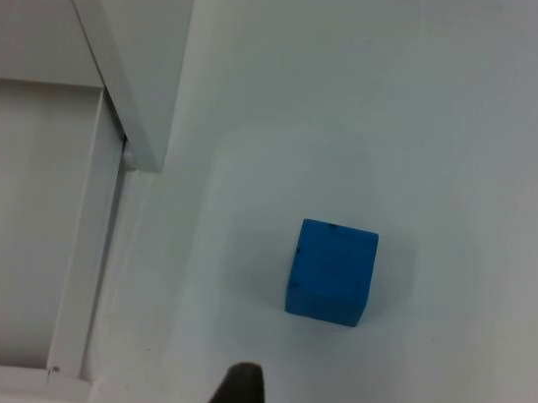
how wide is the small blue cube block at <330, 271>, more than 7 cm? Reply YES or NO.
NO
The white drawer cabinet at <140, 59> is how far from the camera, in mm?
385 mm
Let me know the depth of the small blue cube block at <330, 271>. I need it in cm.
37.2 cm
